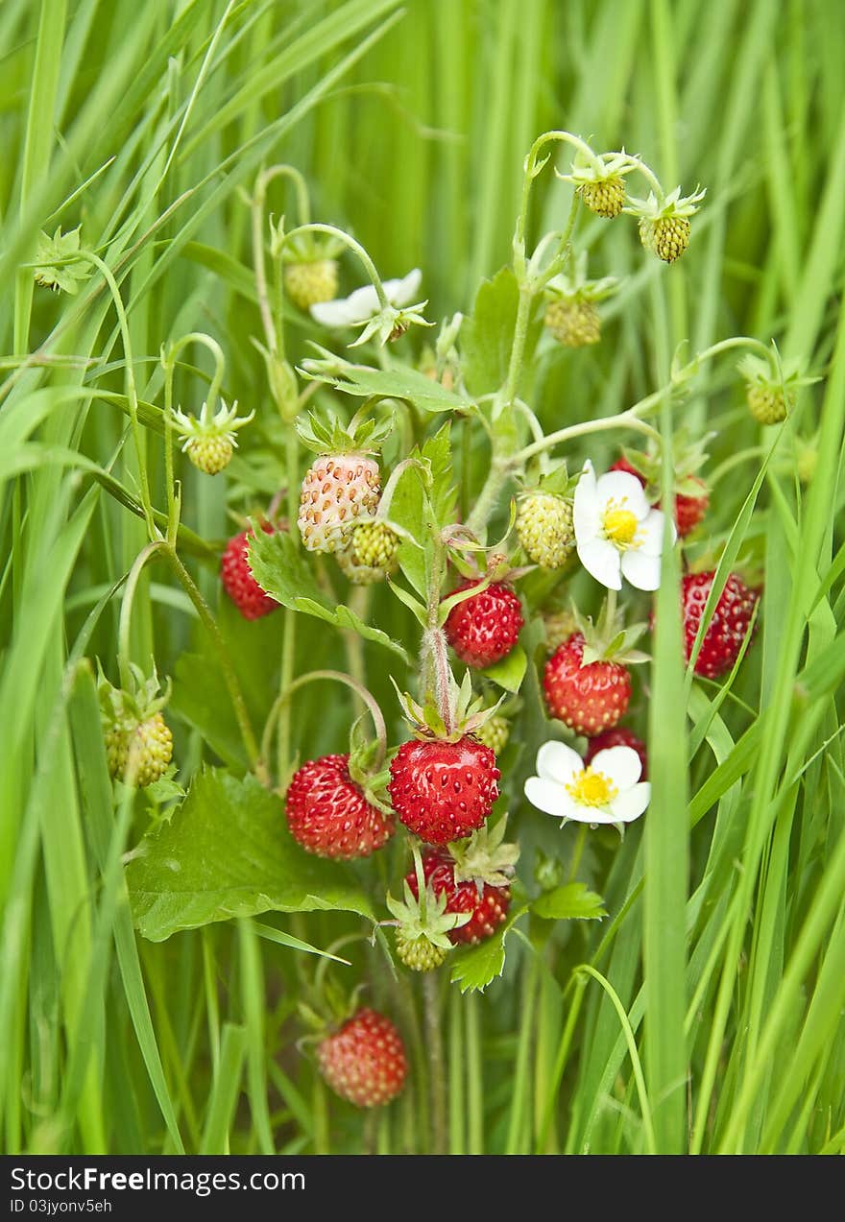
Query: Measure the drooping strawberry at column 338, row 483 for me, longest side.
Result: 0.017 m.
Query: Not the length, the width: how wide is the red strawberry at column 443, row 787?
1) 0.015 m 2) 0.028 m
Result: 1
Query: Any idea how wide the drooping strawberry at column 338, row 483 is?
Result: 0.010 m.
